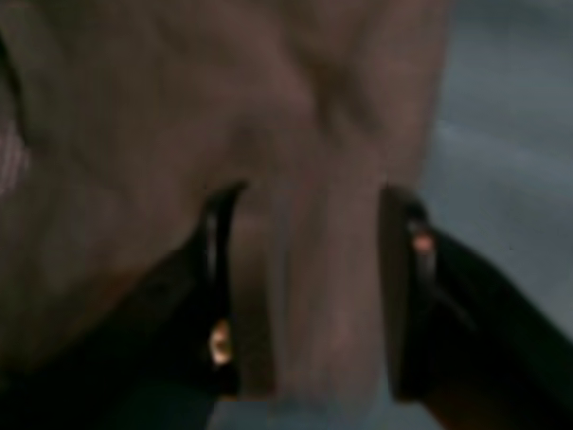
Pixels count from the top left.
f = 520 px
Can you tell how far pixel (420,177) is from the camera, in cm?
Somewhere near 20.2 cm.
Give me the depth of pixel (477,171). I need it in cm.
That's 19.6 cm.
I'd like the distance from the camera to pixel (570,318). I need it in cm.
17.9 cm, roughly.
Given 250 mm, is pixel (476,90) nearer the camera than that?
Yes
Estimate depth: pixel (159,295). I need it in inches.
The depth is 3.1 in.
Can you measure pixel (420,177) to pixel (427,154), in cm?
It's about 1.0 cm.
